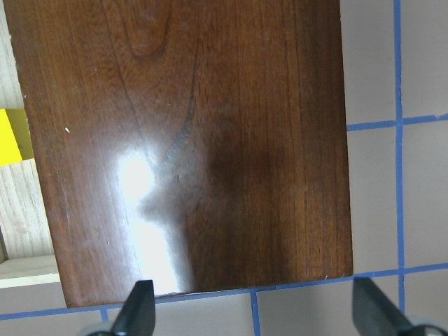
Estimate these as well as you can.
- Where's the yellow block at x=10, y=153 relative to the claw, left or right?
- Left.
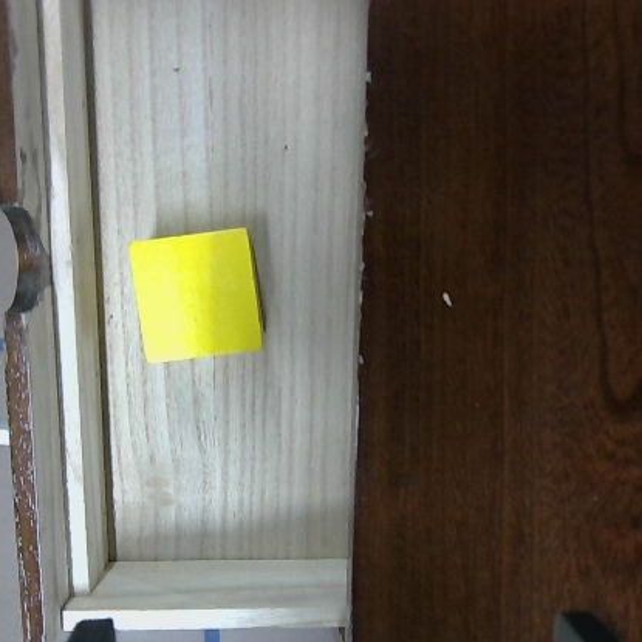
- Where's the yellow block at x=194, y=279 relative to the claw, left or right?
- Left.
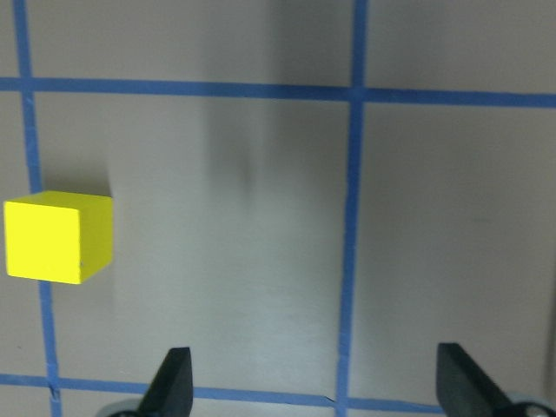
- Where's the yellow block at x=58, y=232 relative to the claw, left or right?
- Left.
